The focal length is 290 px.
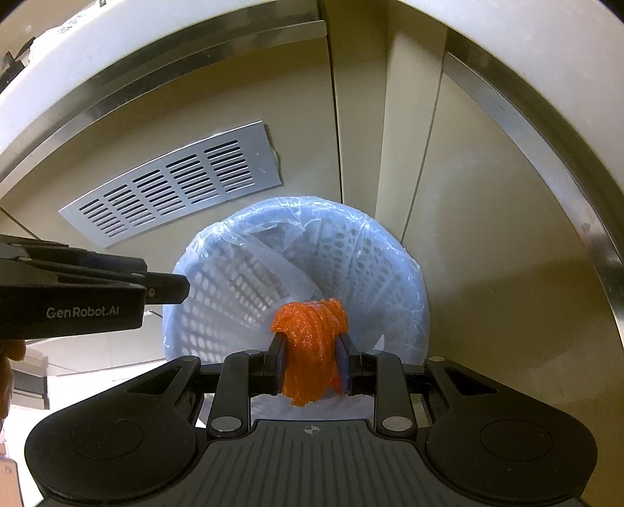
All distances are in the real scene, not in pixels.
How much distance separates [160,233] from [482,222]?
30.6 centimetres

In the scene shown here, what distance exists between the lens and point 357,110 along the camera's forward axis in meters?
0.216

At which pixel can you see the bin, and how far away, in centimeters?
(351, 250), 30.4 centimeters

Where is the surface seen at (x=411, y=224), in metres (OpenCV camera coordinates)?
(0.092, -0.040, 0.249)

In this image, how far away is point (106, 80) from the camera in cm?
13.0

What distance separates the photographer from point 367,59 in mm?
173

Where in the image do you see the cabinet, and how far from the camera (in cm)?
[488, 312], 14.7 cm

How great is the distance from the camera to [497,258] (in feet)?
0.415

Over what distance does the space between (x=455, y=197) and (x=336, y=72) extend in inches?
4.94

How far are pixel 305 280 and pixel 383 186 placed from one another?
0.155 metres

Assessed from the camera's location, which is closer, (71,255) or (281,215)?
(71,255)

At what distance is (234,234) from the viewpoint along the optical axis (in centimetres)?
29.2

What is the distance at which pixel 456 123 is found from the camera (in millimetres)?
127

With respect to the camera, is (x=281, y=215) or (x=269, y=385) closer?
(x=269, y=385)

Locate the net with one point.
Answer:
(308, 343)

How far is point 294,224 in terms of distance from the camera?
301mm

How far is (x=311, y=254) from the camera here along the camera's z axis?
33.3 cm

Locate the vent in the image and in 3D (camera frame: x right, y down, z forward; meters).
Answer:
[172,183], at (-0.126, -0.079, 0.242)

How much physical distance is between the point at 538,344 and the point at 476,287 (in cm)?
6.1

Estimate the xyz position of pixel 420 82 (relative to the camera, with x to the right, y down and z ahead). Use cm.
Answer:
(7.0, -11.7, 14.7)

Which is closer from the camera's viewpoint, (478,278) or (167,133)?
(478,278)
